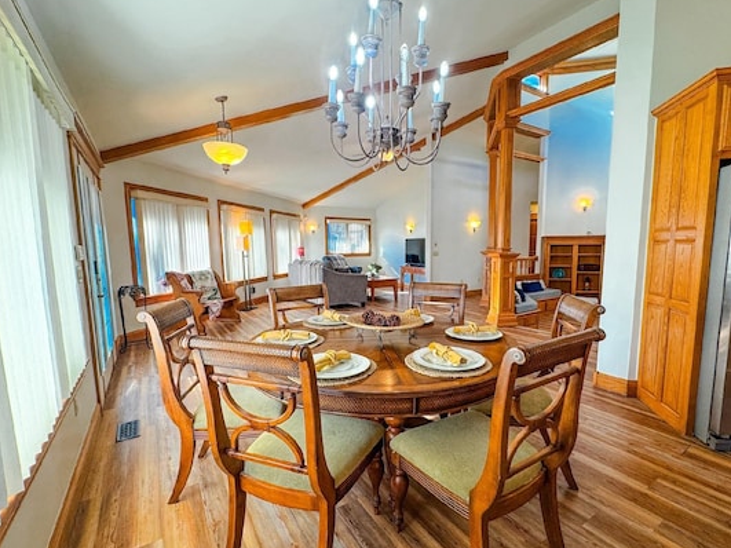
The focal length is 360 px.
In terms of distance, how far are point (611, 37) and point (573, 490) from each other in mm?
4093

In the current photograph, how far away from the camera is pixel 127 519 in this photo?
1.66m

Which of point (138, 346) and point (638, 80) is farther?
point (138, 346)

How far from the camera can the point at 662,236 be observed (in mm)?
2445

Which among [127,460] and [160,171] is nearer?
[127,460]

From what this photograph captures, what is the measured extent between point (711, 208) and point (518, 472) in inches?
83.8

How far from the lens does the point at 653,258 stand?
2.55 m

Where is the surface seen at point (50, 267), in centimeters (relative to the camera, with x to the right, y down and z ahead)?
(-161, -3, 193)

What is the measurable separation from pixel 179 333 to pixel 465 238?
24.1 feet

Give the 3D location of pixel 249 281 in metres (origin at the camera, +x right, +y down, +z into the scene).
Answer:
(-2.37, 0.18, 7.58)

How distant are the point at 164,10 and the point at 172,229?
4181 mm

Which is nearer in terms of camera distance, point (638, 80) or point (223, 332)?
point (638, 80)

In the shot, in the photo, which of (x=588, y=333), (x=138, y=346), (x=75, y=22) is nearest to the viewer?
(x=588, y=333)

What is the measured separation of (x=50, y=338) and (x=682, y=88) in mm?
4183

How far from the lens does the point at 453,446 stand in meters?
1.29

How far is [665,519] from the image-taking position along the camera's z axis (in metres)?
1.49

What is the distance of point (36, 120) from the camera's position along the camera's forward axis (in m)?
1.95

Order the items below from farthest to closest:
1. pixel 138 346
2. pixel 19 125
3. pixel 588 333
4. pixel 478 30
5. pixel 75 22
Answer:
pixel 138 346 → pixel 478 30 → pixel 75 22 → pixel 19 125 → pixel 588 333

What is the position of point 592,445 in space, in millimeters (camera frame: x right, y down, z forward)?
(1408, 1062, 2085)

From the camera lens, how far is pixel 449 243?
26.2 feet

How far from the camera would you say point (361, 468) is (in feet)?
4.30

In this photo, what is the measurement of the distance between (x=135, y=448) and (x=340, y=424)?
161cm

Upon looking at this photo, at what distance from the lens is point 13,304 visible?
143cm
